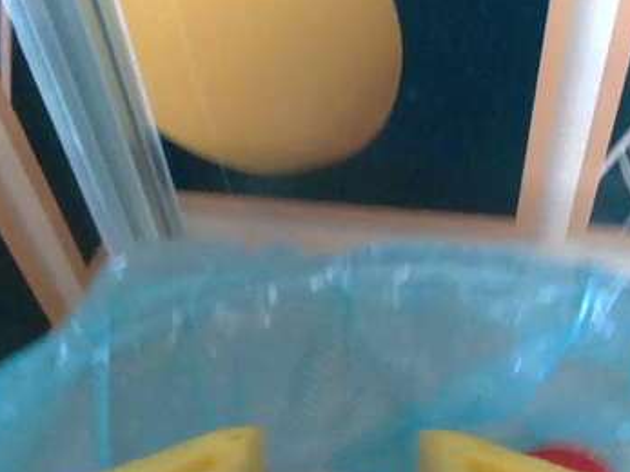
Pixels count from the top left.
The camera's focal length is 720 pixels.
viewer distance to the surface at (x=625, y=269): 43.8 cm
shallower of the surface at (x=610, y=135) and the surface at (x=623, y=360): The surface at (x=623, y=360)
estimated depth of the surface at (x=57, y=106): 38.2 cm
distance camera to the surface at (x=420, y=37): 35.2 cm
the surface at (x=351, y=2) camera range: 34.6 cm
